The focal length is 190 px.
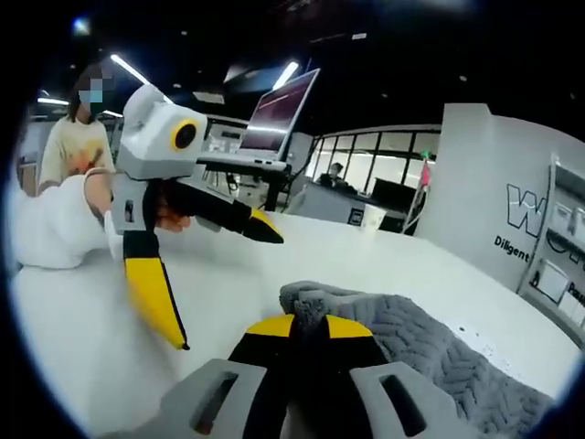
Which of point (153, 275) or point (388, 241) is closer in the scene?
point (153, 275)

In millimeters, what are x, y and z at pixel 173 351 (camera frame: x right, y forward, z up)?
(-91, 92, -86)

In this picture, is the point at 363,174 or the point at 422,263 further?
the point at 363,174

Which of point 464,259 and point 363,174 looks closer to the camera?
point 464,259

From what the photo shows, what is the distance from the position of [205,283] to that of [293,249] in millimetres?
179

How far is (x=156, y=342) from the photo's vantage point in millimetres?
91

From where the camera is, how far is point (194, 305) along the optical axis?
5.67 inches

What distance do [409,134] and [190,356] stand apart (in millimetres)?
4260

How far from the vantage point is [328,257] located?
335 millimetres

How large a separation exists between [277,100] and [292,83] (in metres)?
0.066

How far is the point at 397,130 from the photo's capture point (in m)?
3.407

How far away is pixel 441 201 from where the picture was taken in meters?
2.054

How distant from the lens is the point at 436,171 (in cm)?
208.2

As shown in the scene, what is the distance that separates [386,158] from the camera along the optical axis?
12.277ft

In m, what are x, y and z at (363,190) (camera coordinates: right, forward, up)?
(1.409, 4.350, 0.898)

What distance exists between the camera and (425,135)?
2.798 metres

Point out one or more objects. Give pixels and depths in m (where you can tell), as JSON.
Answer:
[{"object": "open laptop screen", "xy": [280, 110], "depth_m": 0.422}, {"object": "towel", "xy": [420, 352]}, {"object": "standing person", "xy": [78, 137]}]

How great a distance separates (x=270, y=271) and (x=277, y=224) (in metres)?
0.212
